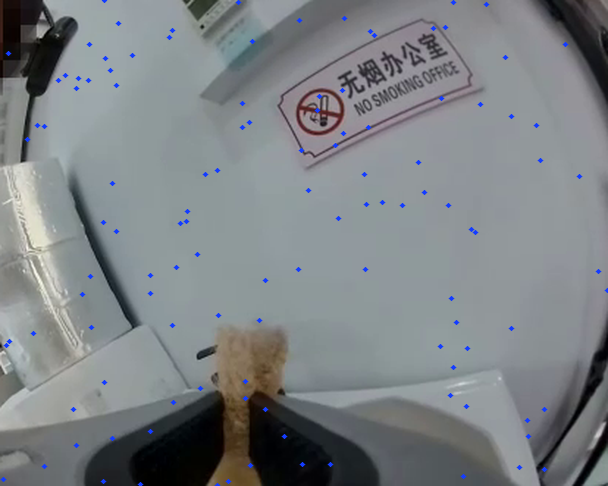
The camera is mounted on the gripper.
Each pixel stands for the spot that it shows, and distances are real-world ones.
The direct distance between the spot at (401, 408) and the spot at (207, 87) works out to 20.2 inches.
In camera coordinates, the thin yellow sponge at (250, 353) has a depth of 4.0 inches.
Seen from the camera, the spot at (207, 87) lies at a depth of 11.4 inches.
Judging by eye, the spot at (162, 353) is 19.8 inches from the camera.
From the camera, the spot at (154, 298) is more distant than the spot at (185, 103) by 5.2 inches.
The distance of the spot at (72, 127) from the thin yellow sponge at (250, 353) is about 37.6 inches.
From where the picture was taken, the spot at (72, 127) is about 18.5 inches away.
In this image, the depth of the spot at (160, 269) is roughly 17.8 inches.
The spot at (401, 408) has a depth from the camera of 9.1 inches.
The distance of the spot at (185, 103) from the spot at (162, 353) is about 25.3 inches.
